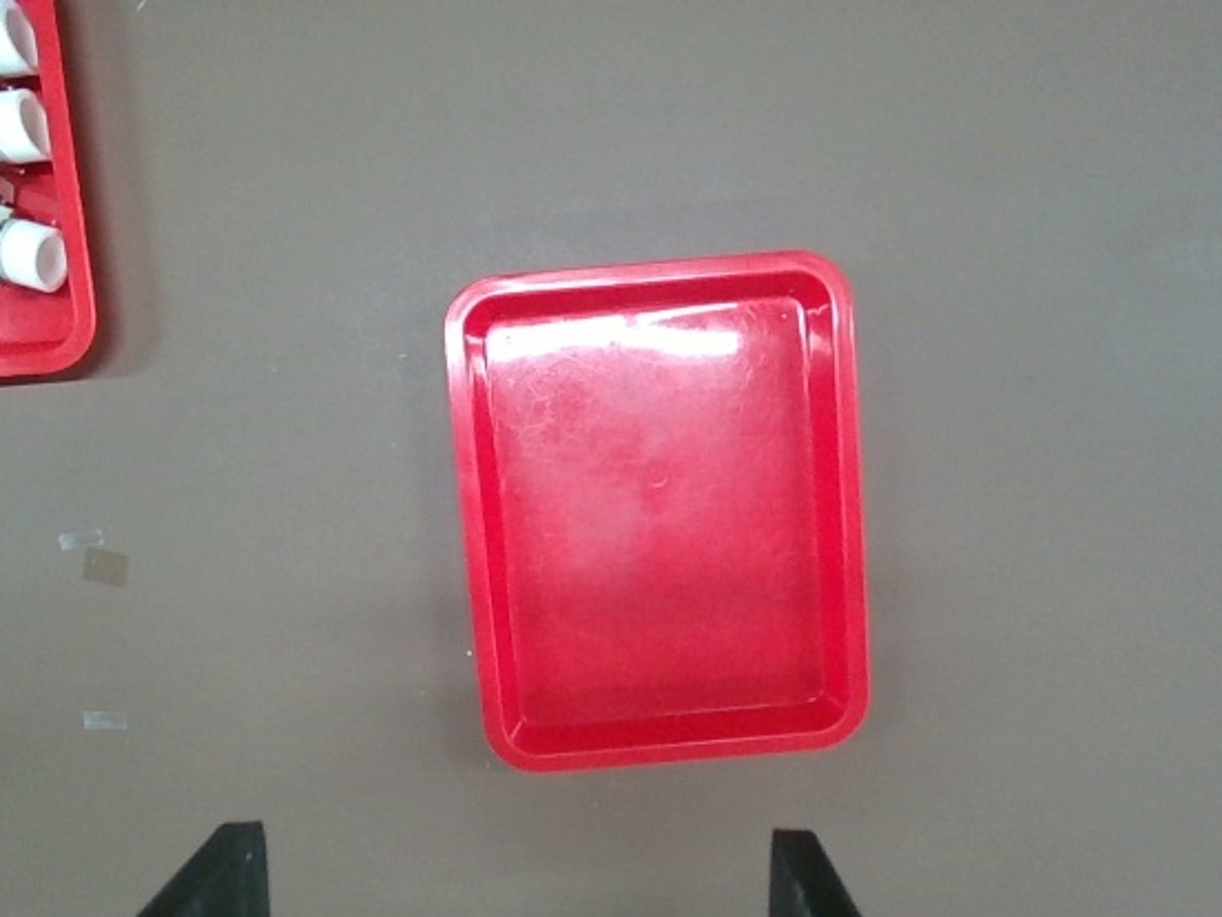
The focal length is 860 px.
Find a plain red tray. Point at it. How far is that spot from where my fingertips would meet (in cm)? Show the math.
Where the fingertips would meet: at (526, 847), depth ≈ 16.4 cm
Plain red tray: at (658, 415), depth ≈ 58.4 cm
Forward = object depth - fingertip depth = 58.4 - 16.4 = 42.0 cm
Right of the fingertips ≈ 6.2 cm
Down from the fingertips ≈ -14.1 cm
Total distance = √(forward² + right² + down²) = √(42.0² + 6.2² + (-14.1)²) = 44.7 cm
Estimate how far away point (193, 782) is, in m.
0.62
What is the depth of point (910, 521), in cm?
59.7
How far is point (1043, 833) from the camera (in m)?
0.63
